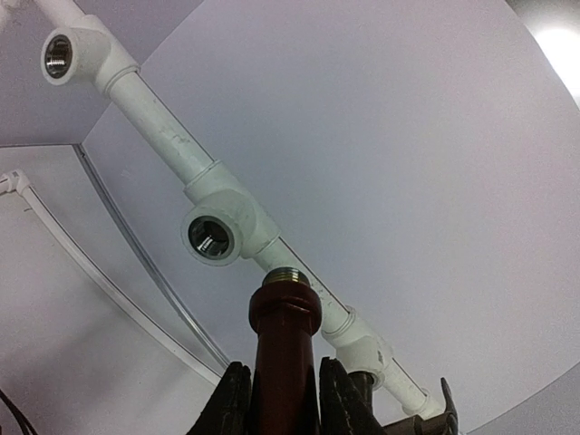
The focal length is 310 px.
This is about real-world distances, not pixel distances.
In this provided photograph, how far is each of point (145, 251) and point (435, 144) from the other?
2.095 ft

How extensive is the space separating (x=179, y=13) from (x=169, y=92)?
0.575 ft

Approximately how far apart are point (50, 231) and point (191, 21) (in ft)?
1.65

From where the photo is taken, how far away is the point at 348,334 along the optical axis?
8.70 inches

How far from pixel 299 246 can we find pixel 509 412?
2.233ft

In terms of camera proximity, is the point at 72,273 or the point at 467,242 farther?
the point at 467,242

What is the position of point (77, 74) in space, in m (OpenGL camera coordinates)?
(-0.126, 0.088, -0.149)

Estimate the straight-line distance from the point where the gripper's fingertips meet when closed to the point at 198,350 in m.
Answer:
0.59

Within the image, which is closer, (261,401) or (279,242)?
(261,401)

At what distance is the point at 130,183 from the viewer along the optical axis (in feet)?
2.14

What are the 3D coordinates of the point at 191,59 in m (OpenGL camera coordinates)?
(-0.188, 0.325, -0.565)

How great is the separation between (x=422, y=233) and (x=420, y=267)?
0.213 ft

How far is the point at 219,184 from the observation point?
0.633 feet

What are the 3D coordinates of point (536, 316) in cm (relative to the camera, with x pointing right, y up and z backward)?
(52.7, -20.6, -48.1)

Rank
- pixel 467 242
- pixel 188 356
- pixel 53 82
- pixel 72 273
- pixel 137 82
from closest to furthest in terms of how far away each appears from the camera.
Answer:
pixel 53 82, pixel 137 82, pixel 72 273, pixel 467 242, pixel 188 356

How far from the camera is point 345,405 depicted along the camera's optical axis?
0.07m

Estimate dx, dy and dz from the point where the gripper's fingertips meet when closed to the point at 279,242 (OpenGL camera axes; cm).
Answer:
(-0.5, 3.5, -11.5)

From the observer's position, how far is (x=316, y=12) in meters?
0.49

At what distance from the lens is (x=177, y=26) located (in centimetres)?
56.0

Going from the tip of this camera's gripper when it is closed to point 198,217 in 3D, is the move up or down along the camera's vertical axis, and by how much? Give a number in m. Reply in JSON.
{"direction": "up", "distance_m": 0.051}

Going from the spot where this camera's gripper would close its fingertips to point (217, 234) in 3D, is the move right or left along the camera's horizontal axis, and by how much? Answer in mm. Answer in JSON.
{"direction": "left", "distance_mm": 41}

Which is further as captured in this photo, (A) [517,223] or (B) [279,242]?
(A) [517,223]

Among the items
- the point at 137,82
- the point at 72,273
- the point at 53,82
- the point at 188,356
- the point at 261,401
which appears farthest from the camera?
the point at 188,356

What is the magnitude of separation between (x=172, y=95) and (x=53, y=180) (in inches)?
12.21

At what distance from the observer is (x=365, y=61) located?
490 millimetres

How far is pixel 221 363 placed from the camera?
63.6 centimetres

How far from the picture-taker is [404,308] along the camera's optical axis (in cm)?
55.1
